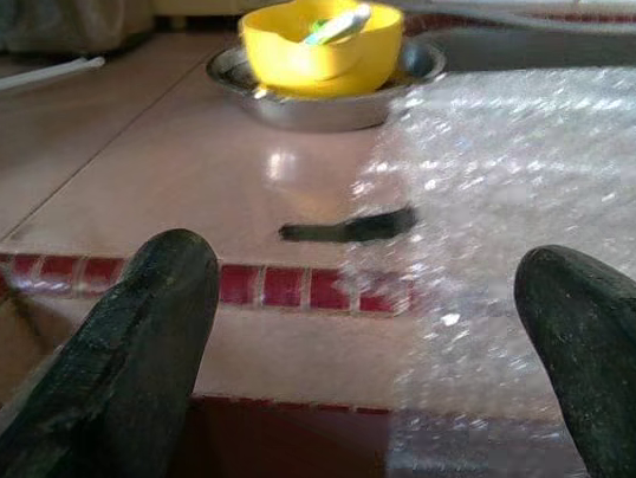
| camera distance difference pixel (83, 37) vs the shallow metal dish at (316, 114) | 0.14 metres |
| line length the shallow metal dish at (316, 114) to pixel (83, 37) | 0.27 metres |
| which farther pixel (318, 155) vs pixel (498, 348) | Pixel (318, 155) |
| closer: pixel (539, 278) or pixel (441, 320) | Pixel (539, 278) |
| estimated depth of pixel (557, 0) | 0.61 metres |
